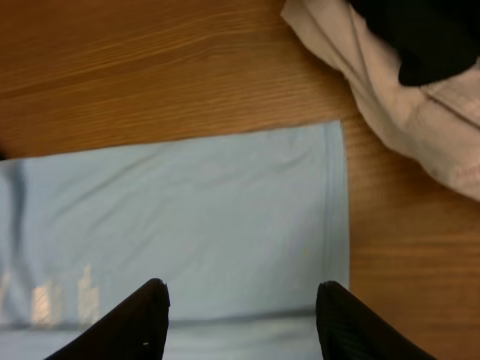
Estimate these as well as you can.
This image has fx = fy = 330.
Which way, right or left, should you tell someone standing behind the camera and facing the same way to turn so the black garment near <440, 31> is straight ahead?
right
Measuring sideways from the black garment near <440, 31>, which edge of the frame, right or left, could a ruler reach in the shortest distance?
right
